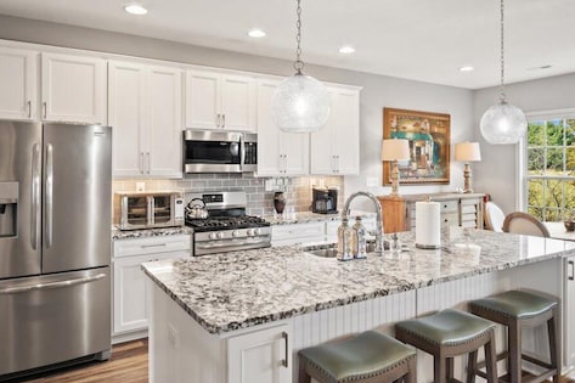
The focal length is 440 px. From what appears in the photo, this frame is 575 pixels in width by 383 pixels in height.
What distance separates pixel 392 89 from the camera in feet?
19.2

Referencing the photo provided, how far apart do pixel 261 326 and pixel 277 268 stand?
636 millimetres

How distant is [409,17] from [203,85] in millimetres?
1952

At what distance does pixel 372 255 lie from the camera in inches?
101

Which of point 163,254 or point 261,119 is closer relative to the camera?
point 163,254

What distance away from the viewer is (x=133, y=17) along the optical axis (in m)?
3.55

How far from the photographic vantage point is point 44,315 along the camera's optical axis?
3.14 metres

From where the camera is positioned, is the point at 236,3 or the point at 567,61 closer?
the point at 236,3

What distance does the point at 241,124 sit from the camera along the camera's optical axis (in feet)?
14.3

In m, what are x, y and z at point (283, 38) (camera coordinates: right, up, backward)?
(-0.03, 1.47, -4.10)

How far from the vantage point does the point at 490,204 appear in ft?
17.5

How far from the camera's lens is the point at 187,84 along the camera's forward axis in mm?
4045

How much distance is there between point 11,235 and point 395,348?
262 cm

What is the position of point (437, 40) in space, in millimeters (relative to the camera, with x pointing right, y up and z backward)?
(1453, 1465, -4135)

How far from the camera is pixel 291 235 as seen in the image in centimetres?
443

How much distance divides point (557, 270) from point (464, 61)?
2.94 m

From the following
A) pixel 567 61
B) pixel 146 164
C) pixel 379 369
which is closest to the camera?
pixel 379 369

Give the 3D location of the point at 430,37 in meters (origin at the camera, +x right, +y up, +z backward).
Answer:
(1.36, 1.46, -4.02)

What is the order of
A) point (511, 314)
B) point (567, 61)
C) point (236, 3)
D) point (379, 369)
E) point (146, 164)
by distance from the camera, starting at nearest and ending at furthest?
point (379, 369) < point (511, 314) < point (236, 3) < point (146, 164) < point (567, 61)

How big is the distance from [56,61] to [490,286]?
11.9 ft

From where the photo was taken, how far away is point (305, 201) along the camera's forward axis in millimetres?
5152

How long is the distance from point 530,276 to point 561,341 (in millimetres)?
437
